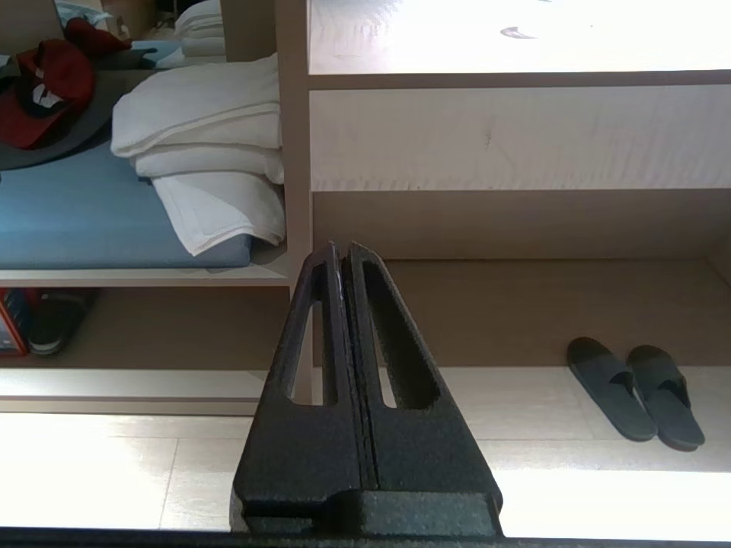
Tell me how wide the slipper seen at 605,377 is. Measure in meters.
Around 0.106 m.
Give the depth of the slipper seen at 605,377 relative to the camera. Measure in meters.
Around 1.113 m.
